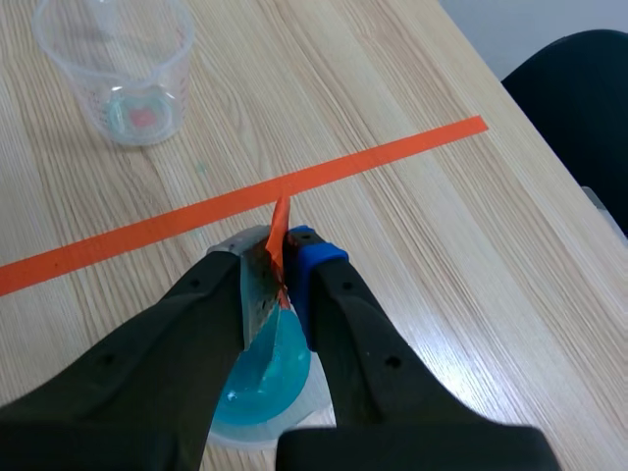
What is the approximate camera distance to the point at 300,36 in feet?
1.320

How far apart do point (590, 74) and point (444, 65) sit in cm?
17.3

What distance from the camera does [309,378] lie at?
262mm

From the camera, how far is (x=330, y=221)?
32.3cm

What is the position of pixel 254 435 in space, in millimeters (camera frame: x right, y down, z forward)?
(-40, 124, 233)

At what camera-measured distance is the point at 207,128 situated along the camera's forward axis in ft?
1.086

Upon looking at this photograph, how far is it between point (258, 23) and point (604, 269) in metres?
0.432

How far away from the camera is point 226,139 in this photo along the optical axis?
0.330m

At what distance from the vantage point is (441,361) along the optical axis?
299 mm

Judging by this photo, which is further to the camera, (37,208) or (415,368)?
(37,208)

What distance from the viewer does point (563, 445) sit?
296 millimetres

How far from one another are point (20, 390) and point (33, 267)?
77mm

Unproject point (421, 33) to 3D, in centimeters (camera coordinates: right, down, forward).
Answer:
(12.1, -23.7, 45.2)

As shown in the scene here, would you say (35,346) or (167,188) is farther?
(167,188)

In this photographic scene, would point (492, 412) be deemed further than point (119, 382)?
Yes

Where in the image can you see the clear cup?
[148, 93]

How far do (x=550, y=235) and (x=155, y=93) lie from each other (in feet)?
1.223

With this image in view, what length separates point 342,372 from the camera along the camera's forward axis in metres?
0.079
